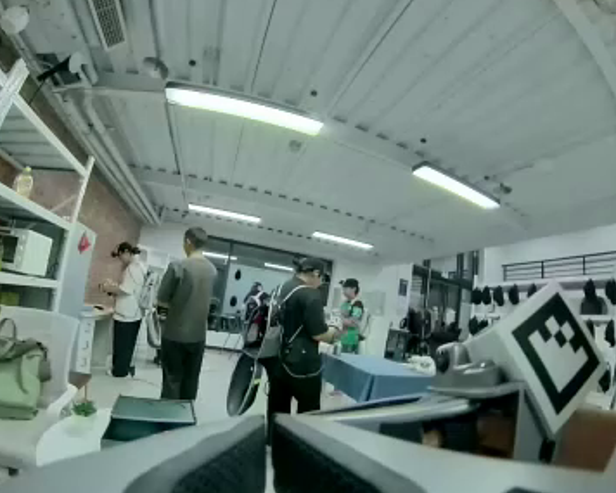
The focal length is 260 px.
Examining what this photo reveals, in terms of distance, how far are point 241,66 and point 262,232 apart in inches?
130.22

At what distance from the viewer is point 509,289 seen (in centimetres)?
319.0

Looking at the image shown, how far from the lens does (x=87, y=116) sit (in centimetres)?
188.0

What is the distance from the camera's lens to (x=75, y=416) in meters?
0.466

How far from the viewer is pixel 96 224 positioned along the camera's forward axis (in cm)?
288.3

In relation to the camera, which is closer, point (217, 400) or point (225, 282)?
point (217, 400)

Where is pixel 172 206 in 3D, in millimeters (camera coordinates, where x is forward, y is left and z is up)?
(4622, 2581, 837)

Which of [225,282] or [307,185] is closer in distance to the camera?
[307,185]

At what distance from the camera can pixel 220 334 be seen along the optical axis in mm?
4411

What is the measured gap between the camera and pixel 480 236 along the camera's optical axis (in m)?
4.225

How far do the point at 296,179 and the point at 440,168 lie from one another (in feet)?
6.225

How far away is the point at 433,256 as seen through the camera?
5.181m

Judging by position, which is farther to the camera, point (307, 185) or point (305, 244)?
point (305, 244)

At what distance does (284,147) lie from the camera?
3.009 metres

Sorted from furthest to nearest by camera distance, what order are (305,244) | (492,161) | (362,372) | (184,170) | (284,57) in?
1. (305,244)
2. (184,170)
3. (492,161)
4. (284,57)
5. (362,372)

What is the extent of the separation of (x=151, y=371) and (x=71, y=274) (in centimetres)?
178.4

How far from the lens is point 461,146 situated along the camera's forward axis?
2534 millimetres

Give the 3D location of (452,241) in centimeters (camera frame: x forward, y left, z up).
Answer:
(494.0, -283.0, 15.9)

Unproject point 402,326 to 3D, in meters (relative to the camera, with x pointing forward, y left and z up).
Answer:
(4.956, -1.907, -1.530)

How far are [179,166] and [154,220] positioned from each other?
5.431ft

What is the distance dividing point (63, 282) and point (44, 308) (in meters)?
0.246

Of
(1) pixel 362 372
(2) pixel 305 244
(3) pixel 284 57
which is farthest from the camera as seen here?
(2) pixel 305 244

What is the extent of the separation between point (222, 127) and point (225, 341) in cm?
357.7
